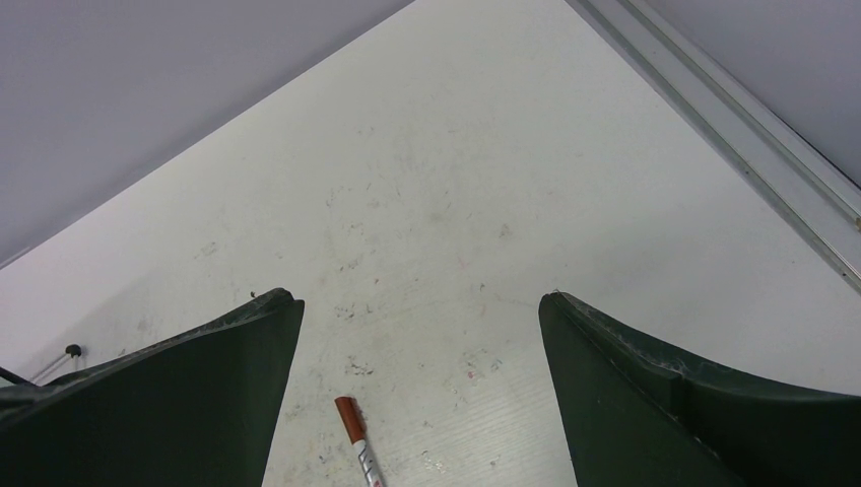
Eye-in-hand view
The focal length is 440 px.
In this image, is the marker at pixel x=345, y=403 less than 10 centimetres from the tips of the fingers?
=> no
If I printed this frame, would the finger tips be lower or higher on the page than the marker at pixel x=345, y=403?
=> higher
